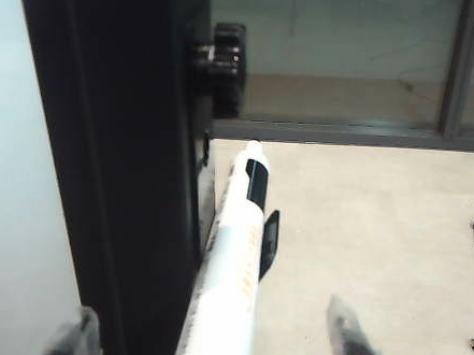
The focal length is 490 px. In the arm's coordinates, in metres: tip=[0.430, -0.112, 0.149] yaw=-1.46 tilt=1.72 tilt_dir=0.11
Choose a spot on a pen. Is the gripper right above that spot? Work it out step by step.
Pen: at (224, 294)
Going straight down, the gripper lands at: (214, 344)
Gap right in the image ≈ 0.002 m
Gap up in the image ≈ 0.014 m
Image right, in the arm's axes = (cos(yaw), sin(yaw)) = (cos(-1.46), sin(-1.46)) = (0.111, -0.994)
Image up, in the arm's axes = (-sin(yaw), cos(yaw)) = (0.994, 0.111)
Move = gap right × image right + gap up × image up = 0.002 × (0.111, -0.994) + 0.014 × (0.994, 0.111) = (0.014, 0.000) m
New position = tip + move = (0.430, -0.112) + (0.014, 0.000) = (0.444, -0.112) m
Distance to move = √(0.014² + 0.000²) = 0.014 m
Lined up (within 0.02 m)? 0.014 < 0.02, so yes
